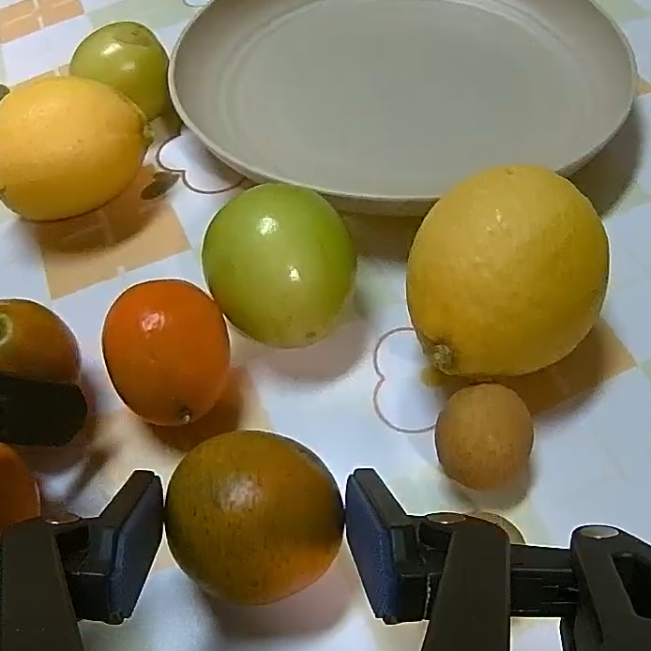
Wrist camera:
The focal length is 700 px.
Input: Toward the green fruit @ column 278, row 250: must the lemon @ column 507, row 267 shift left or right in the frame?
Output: left
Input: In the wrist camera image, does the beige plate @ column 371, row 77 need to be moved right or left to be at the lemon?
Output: right
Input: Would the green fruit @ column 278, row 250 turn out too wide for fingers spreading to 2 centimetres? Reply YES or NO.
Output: YES
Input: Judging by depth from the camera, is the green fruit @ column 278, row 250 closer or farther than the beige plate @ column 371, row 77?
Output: closer
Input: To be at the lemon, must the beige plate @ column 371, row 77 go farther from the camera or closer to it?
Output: closer
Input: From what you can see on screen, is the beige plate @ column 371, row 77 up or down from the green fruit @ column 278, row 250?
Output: up
